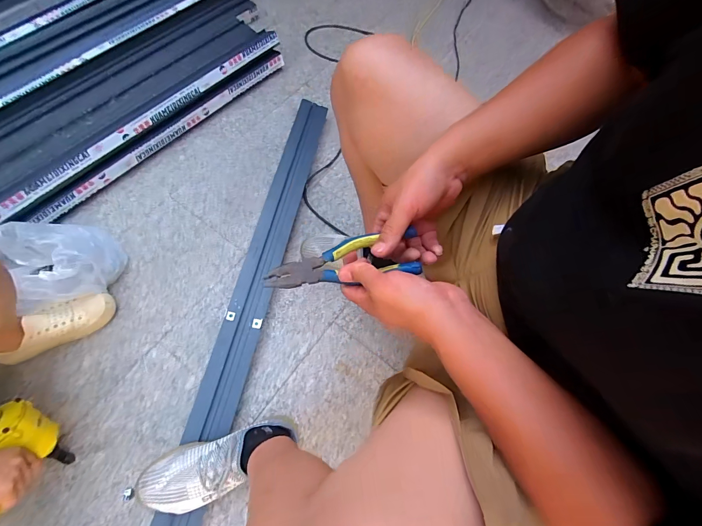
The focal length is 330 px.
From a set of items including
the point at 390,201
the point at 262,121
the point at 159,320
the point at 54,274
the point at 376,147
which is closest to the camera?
the point at 390,201

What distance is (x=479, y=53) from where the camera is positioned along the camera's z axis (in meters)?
1.301

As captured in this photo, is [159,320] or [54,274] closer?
[54,274]

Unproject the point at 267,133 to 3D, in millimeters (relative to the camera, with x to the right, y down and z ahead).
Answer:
(-273, -424, 1070)

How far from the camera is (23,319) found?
717mm

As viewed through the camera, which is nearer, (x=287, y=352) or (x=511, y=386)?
(x=511, y=386)

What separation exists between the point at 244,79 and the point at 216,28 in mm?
299

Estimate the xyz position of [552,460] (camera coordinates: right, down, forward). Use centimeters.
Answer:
(16.5, 16.2, 26.9)

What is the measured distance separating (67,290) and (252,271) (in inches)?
16.35

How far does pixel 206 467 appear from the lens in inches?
23.08

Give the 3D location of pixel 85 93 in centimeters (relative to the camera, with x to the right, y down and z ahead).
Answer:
(-83.5, -53.5, 103.4)

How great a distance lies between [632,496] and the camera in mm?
237

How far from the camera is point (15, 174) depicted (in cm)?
92.1

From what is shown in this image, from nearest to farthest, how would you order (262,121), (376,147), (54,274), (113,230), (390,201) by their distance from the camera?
(390,201) < (376,147) < (54,274) < (113,230) < (262,121)

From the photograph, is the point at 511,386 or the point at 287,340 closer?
the point at 511,386

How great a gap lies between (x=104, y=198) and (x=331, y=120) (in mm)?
719

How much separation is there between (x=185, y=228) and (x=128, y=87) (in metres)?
0.560

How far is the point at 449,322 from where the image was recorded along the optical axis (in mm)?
315

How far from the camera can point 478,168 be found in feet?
1.302

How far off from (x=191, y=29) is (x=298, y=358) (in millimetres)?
1231

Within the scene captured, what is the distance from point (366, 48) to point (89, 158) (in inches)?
33.69

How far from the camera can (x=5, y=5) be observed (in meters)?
1.204

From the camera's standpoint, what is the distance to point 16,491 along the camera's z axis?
1.728 ft
